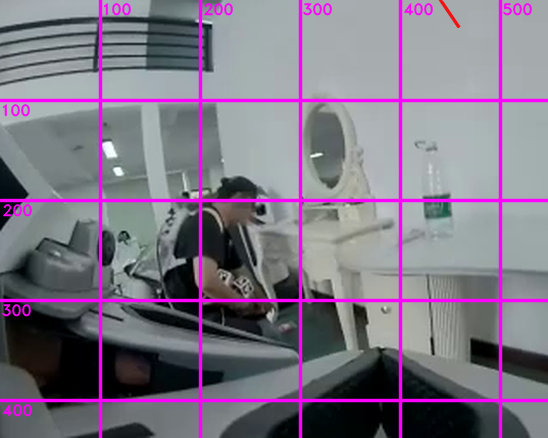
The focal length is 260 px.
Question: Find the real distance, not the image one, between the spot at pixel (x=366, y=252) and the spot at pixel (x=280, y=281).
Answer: 162.2 cm

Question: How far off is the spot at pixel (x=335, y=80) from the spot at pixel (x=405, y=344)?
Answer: 153.1 cm

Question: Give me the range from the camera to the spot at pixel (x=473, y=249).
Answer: 57.2 cm

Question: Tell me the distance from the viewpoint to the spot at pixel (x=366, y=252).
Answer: 80.2 cm

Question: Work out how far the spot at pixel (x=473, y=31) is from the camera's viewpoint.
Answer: 73.3 cm

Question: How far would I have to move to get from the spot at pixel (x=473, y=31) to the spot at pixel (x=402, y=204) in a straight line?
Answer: 90.9 cm

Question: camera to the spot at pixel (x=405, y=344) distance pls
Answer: 69.4 cm

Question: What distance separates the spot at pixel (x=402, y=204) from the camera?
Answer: 125.6 cm

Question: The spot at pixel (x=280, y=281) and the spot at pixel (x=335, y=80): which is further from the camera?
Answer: The spot at pixel (x=280, y=281)

